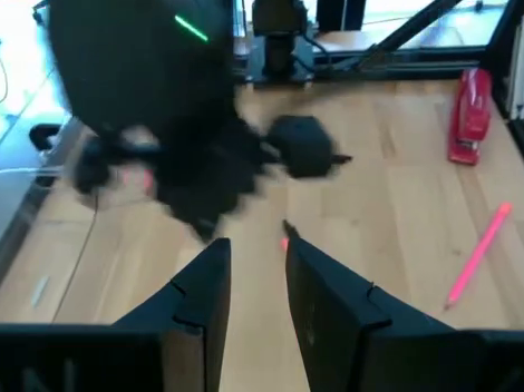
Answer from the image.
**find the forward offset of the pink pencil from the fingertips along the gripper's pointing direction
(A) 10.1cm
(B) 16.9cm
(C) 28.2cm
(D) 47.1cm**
(C)

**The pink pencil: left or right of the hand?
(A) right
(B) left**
(A)

